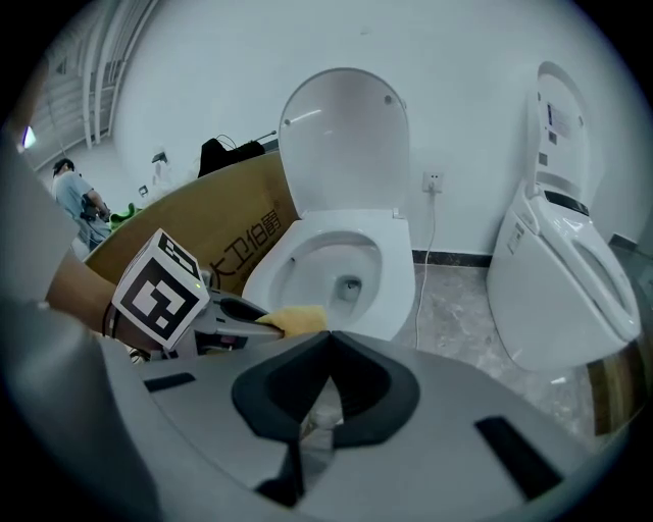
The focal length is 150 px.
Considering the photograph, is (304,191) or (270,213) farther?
(270,213)

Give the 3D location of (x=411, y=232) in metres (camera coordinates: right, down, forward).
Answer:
(0.402, -0.127, 0.703)

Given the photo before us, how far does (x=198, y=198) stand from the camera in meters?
0.288

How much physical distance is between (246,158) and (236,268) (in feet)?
1.123

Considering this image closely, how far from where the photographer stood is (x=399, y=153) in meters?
0.316

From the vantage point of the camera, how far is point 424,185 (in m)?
0.540

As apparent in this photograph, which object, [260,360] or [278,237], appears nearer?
[260,360]

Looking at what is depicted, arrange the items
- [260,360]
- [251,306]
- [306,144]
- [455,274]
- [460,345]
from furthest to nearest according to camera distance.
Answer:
[455,274]
[460,345]
[306,144]
[251,306]
[260,360]

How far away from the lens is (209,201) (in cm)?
31.8

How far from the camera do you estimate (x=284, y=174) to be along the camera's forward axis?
0.570 metres

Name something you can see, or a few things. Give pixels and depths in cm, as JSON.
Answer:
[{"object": "cloth", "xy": [295, 320], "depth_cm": 19.8}, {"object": "bowl", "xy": [333, 264], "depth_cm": 53.4}]

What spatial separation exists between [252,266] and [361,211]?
38.6 centimetres

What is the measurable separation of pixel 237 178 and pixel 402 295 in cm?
50.7

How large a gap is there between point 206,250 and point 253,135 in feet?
2.088

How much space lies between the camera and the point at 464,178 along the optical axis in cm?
46.0

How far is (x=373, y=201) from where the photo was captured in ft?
1.374

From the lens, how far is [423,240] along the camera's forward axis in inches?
27.71

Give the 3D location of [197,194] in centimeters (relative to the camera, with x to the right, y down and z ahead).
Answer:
(-31.6, -15.4, 28.3)
